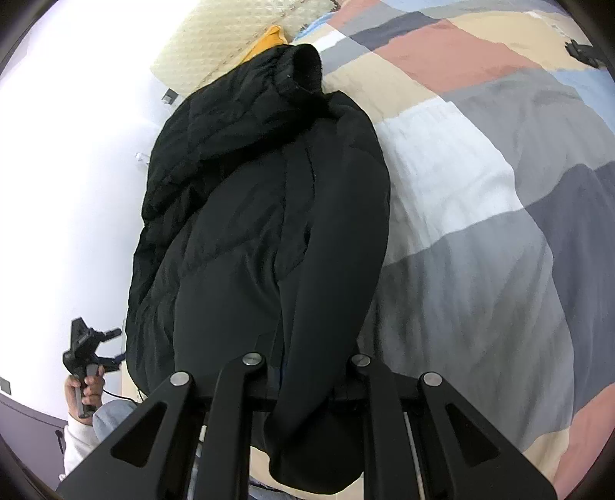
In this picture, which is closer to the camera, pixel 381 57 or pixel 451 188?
pixel 451 188

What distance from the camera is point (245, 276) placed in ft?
0.622

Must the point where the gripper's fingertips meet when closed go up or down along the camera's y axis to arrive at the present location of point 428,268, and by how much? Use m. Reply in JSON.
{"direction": "up", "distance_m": 0.025}

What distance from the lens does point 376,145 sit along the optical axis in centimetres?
16.8

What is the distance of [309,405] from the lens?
70 mm

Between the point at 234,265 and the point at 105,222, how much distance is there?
4.707 feet

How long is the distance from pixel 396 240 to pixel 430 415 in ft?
0.463

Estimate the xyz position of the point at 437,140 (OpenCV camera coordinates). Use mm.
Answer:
(123, -103, 175)

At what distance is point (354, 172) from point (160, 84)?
1.676 metres

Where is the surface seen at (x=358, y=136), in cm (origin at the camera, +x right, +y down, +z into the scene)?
(4.3, -9.2, 16.9)

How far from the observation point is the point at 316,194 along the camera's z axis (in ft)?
0.638

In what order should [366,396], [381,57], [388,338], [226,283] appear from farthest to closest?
1. [381,57]
2. [226,283]
3. [388,338]
4. [366,396]

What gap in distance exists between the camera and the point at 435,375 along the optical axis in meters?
0.069

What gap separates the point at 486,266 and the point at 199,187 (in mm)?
381

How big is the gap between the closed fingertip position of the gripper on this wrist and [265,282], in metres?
0.060

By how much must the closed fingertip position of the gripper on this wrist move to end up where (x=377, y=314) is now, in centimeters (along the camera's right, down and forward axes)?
(5.2, 0.9, 3.5)

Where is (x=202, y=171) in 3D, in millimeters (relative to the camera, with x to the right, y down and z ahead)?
(-155, -122, 319)

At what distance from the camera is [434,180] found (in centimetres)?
16.8

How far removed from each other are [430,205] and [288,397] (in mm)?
164

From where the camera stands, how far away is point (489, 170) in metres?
0.133

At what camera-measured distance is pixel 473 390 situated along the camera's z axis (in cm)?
9.4

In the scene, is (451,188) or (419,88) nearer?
(451,188)

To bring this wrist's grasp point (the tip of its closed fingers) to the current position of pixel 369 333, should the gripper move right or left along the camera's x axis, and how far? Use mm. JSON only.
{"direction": "right", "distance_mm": 46}

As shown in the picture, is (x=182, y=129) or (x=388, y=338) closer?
(x=388, y=338)

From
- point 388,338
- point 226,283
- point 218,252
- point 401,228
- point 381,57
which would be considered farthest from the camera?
point 381,57

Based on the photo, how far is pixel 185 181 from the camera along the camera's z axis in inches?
13.17

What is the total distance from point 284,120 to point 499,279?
10.19 inches
